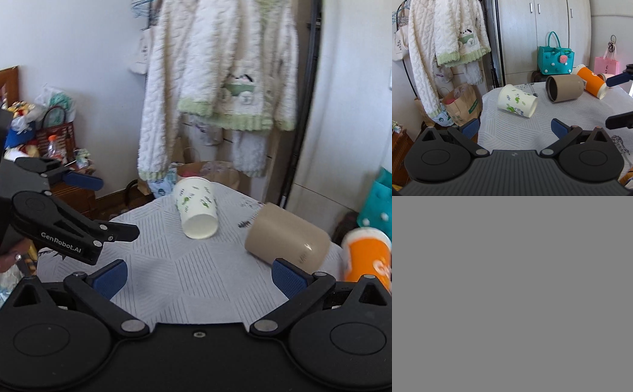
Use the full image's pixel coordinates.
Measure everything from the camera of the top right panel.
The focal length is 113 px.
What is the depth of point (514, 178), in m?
0.04
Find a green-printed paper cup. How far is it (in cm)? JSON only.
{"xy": [517, 102], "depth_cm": 25.3}
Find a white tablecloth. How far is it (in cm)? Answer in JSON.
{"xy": [580, 114], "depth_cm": 25.9}
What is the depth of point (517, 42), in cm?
90.1
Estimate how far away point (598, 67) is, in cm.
89.5
